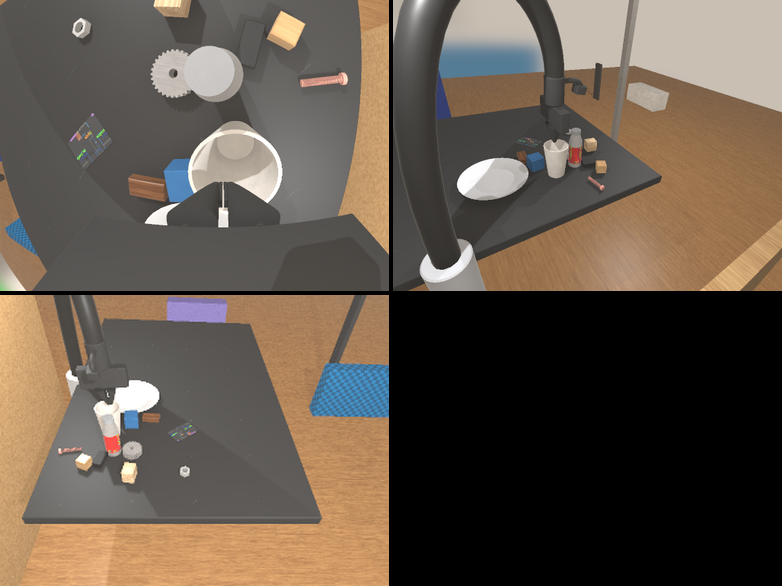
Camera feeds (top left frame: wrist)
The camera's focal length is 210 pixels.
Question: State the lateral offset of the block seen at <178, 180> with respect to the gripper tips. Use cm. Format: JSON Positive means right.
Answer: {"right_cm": -5.1}

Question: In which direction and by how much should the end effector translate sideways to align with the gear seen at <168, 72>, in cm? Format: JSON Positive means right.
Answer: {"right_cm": -6.3}

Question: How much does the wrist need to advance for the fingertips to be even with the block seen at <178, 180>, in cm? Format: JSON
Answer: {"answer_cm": 7.5}

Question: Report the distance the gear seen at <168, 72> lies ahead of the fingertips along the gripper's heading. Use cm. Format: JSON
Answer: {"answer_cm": 9.9}

